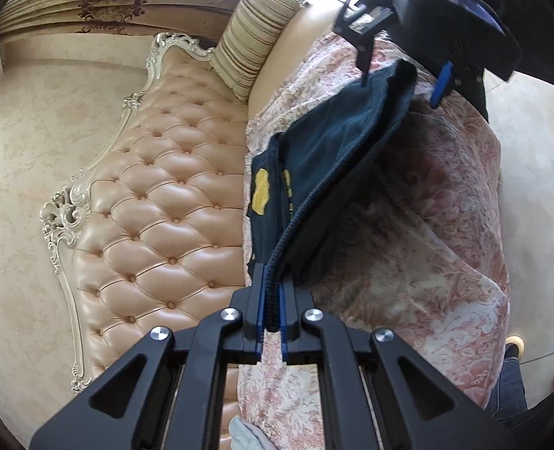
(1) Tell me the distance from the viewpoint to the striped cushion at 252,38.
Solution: 0.687 m
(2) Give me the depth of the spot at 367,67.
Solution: 0.203 m
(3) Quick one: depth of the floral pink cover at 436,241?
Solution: 0.199 m
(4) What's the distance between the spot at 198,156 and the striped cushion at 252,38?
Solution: 0.543 m
